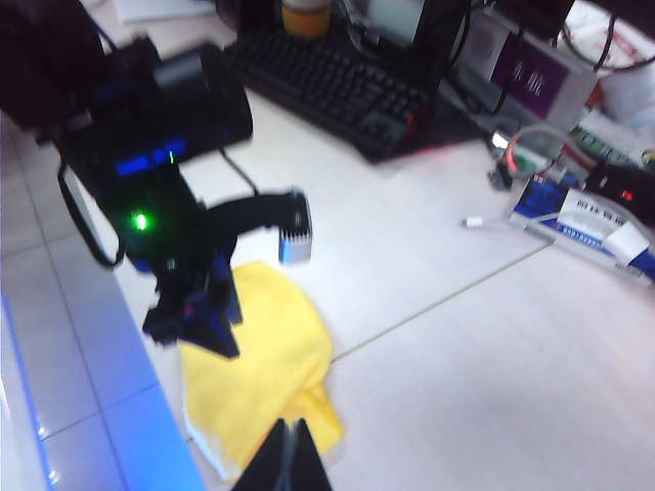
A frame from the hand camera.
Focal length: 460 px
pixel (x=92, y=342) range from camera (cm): 131
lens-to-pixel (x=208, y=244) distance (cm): 32
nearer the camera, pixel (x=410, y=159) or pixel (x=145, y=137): pixel (x=145, y=137)
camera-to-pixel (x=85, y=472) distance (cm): 110
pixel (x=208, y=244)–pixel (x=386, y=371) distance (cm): 25
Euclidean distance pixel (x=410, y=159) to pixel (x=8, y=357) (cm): 56
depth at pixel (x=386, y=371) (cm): 48
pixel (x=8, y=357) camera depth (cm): 48
